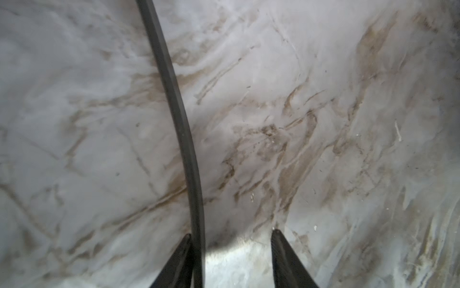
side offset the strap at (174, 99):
Left 0.030 metres
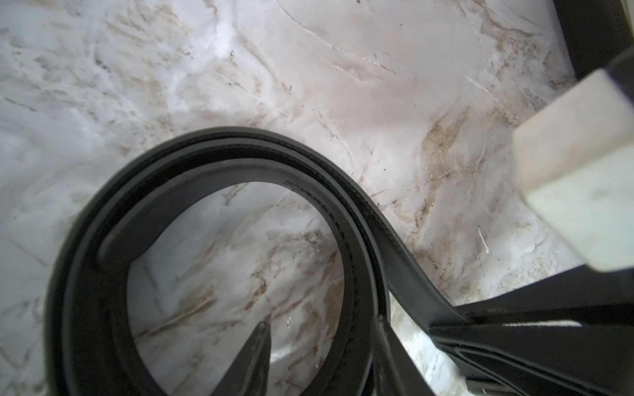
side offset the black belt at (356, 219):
Right 0.020 metres
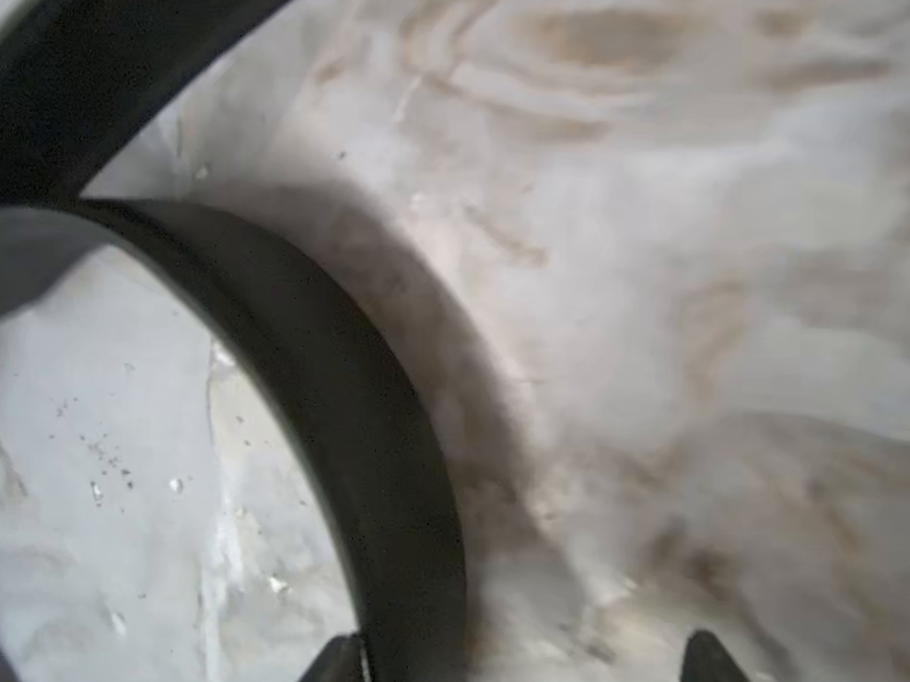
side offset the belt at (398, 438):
Left 0.024 metres
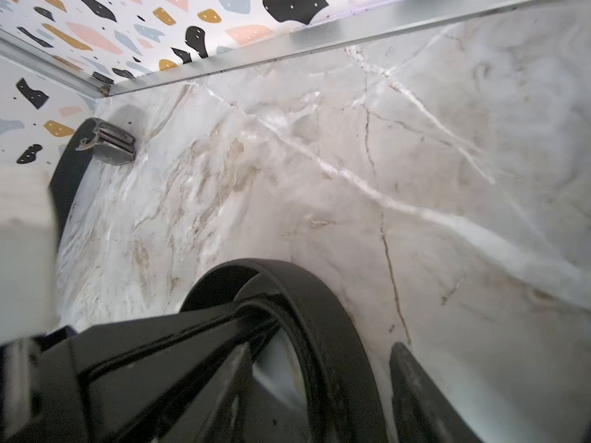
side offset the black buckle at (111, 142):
Left 0.257 metres
